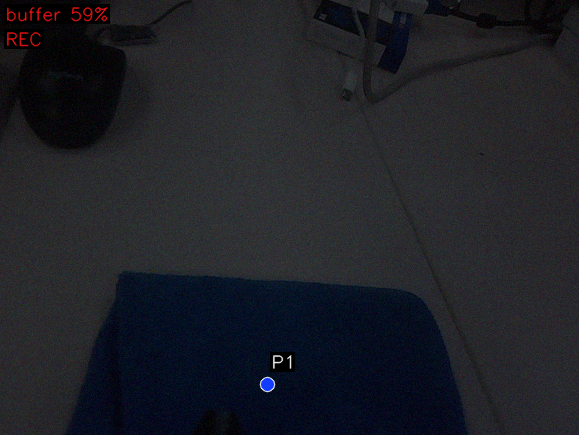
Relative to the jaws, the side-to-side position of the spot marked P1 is 1 centimetre right.
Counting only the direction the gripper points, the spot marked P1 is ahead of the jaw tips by 8 centimetres.
